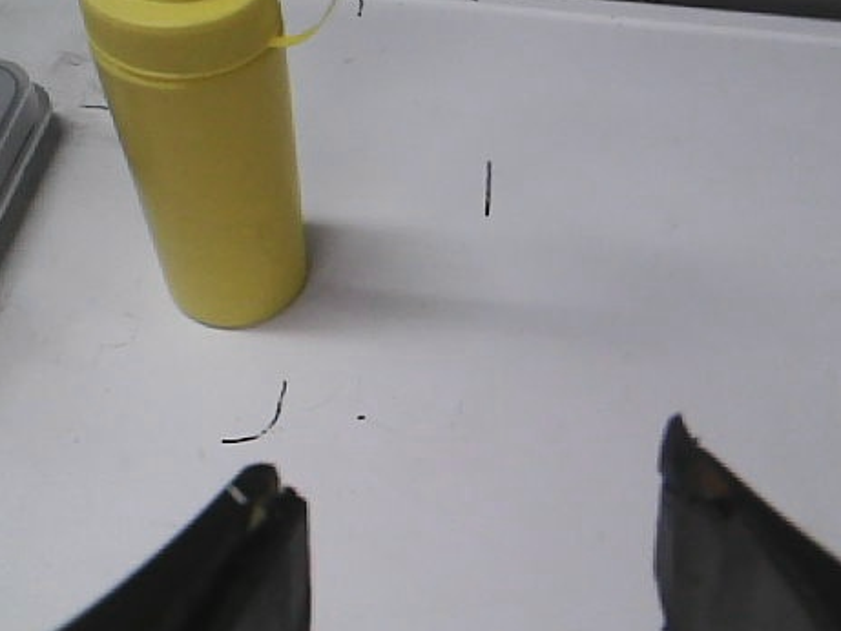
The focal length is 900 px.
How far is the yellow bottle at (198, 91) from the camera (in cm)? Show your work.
True span ≈ 5.9 cm
Opposite edges: (113, 113), (286, 69)
Span in the image = √((286 − 113)² + (113 − 69)²) = 179 px
Distance from the camera = focal length × true span ÷ span in the image = 900 × 5.9 ÷ 179 = 29.7 cm
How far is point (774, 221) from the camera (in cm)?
46.4
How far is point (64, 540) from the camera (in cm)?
33.6
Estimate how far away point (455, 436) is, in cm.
37.6
